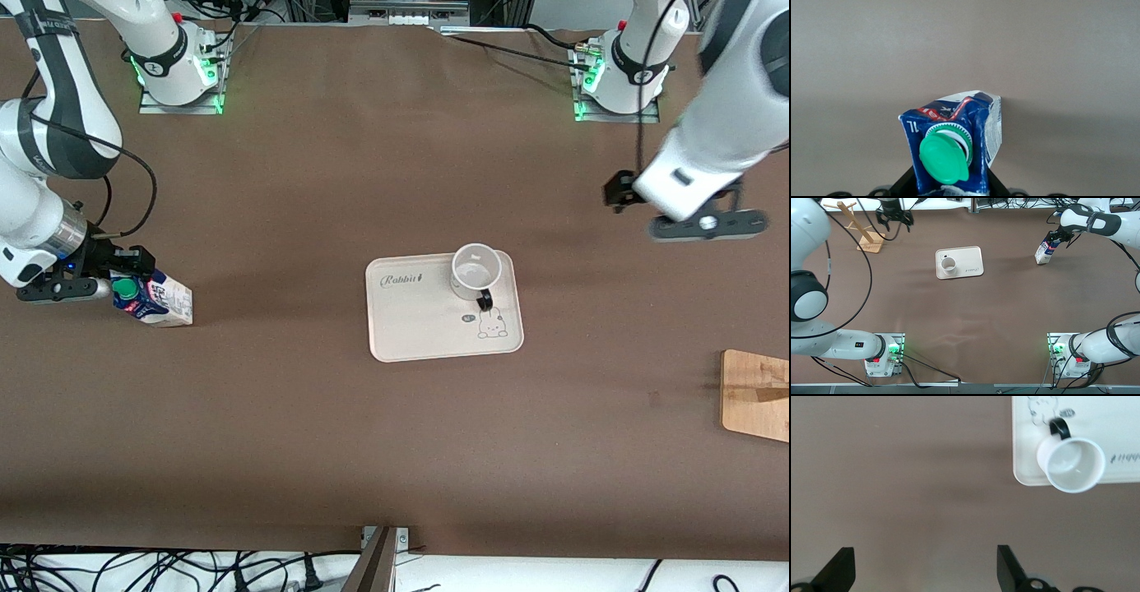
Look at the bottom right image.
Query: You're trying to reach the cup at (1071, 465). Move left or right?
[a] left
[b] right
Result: [b]
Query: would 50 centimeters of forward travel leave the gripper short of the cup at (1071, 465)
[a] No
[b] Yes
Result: [a]
